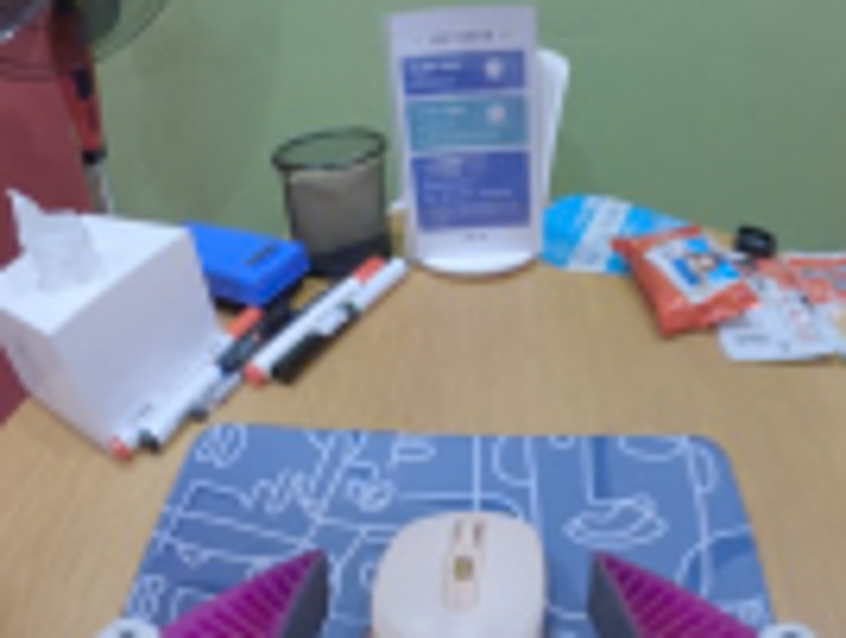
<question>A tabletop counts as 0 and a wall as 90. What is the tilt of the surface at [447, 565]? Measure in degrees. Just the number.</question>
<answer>18</answer>
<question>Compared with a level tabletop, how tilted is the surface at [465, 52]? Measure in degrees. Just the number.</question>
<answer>83</answer>
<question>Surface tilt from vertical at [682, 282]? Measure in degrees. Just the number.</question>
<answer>79</answer>
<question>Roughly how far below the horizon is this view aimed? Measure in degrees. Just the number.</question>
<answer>36</answer>
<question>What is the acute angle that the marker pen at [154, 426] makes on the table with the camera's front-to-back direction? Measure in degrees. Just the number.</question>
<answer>38</answer>
